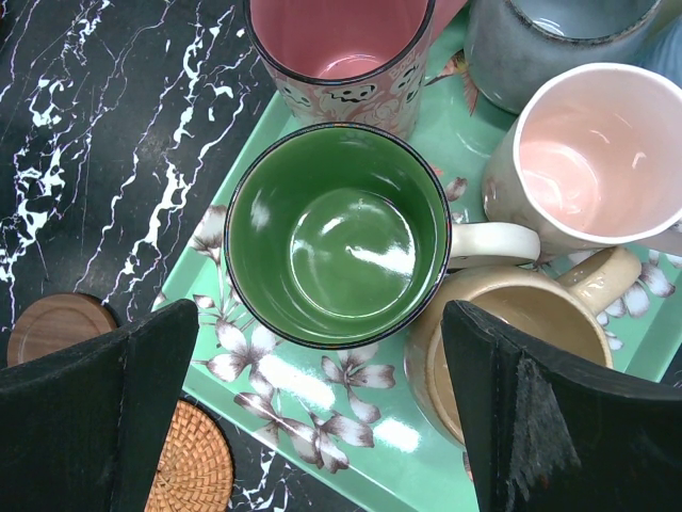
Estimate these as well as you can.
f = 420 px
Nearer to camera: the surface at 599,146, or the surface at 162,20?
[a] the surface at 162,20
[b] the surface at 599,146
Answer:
[b]
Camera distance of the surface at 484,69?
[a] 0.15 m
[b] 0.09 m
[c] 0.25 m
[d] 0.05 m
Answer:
[c]
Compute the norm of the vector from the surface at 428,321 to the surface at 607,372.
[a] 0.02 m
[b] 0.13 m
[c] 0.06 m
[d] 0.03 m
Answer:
[b]
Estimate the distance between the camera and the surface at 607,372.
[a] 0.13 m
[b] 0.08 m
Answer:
[b]
